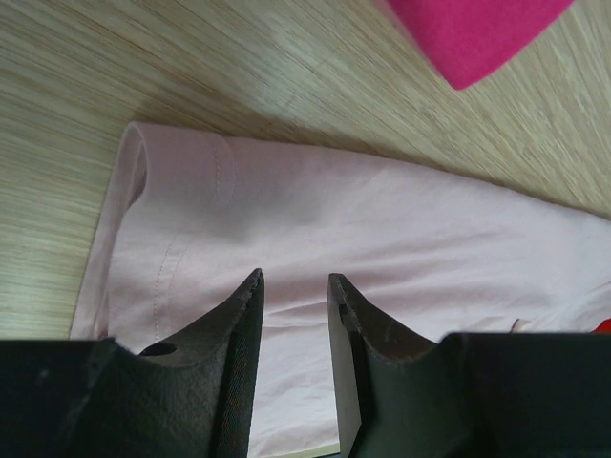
From the hand's current position, the cloth at (451, 252) is to the right.
From the lens, the cloth at (451, 252) is about 0.236 meters away.
